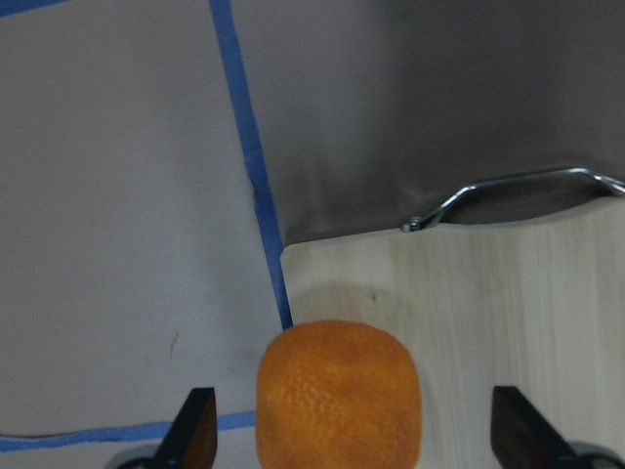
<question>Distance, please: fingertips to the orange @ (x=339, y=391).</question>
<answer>0.5 cm</answer>
